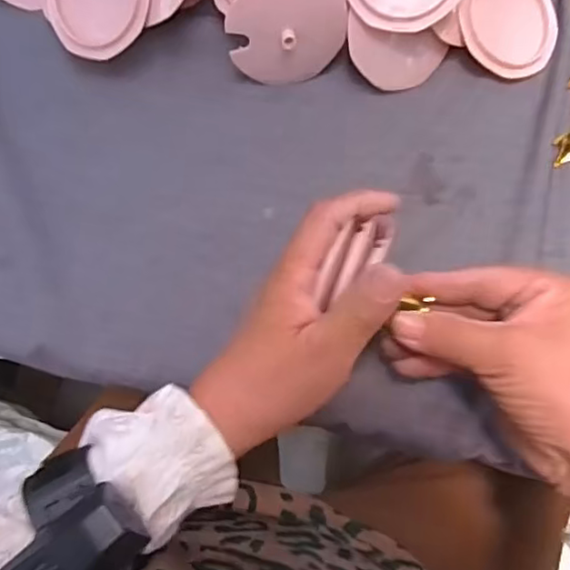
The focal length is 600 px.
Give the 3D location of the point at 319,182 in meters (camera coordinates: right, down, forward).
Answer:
(0.021, -0.066, 0.397)

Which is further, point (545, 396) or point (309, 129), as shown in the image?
point (309, 129)

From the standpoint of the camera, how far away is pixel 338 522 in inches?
18.56

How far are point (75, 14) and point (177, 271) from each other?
0.603 feet

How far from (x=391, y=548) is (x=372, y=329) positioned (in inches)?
10.36

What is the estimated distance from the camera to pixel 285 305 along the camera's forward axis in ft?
0.955

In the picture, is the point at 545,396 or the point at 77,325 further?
the point at 77,325

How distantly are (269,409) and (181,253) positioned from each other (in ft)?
0.446

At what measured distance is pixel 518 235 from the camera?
39.7 cm

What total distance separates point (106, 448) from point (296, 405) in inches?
3.63

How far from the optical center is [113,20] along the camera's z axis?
381mm

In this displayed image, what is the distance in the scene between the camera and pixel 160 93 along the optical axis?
401 mm

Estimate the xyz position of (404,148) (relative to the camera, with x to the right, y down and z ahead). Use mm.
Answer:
(76, -88, 403)

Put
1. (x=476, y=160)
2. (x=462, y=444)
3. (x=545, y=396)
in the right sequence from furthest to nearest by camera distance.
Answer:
(x=476, y=160) > (x=462, y=444) > (x=545, y=396)

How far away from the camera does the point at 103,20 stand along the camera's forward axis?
38.3 cm

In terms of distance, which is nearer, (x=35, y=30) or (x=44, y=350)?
(x=44, y=350)

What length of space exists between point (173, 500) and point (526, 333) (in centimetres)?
18.4

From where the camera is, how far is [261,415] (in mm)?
287

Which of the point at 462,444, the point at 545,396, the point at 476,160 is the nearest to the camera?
the point at 545,396

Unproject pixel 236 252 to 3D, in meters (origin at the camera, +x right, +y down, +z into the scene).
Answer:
(-0.032, -0.020, 0.383)

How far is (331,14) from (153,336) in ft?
0.751

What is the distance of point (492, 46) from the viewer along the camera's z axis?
0.416 meters

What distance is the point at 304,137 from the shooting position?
401 millimetres
